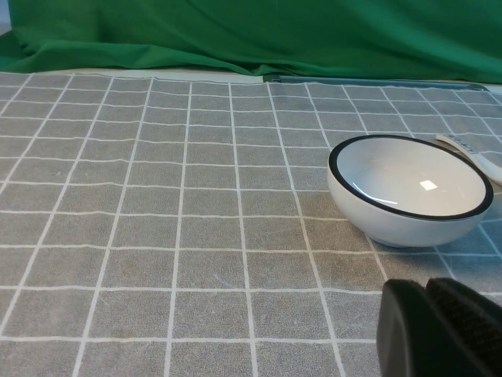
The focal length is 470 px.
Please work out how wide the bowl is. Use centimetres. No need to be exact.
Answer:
11 cm
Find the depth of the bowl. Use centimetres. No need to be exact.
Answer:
38 cm
